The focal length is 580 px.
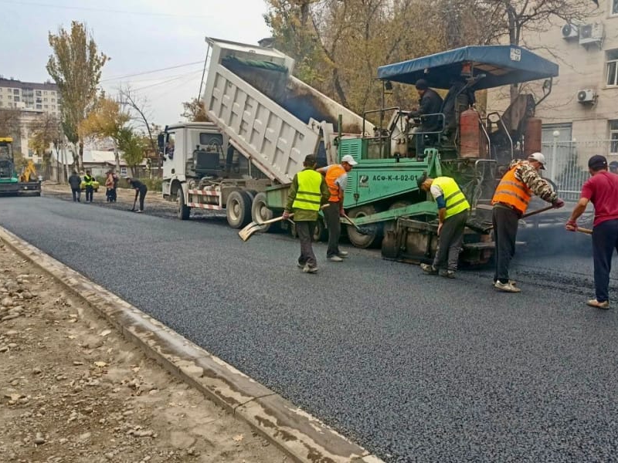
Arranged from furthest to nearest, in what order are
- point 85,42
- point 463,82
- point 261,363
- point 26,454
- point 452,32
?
point 85,42
point 452,32
point 463,82
point 261,363
point 26,454

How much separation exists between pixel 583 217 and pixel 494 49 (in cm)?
292

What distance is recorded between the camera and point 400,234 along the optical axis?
7874 millimetres

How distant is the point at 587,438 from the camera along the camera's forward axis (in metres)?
2.69

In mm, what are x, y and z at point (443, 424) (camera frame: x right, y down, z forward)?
(659, 945, 2843)

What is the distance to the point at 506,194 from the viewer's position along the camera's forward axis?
235 inches

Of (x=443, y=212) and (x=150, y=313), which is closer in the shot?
(x=150, y=313)

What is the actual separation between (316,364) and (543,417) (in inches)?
55.2

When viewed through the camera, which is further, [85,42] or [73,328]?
[85,42]

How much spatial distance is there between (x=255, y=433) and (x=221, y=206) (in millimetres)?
10188

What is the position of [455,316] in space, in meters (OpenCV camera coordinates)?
(1.24, 0.72, 4.92)

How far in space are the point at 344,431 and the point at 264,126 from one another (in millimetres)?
8961

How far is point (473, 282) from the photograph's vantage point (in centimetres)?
647

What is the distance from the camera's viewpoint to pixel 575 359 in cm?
380

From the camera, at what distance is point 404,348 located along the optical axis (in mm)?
4050

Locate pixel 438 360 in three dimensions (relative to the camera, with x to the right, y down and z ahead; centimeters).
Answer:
(84, 84, 379)

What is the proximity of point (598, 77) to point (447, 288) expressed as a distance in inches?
777

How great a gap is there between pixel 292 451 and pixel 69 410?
4.46 feet

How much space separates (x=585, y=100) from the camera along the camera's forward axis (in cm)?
2200

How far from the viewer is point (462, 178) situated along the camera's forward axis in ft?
25.7

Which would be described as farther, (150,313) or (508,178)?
(508,178)

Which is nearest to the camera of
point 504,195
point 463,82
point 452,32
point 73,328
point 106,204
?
point 73,328

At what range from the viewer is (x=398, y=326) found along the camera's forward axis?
182 inches
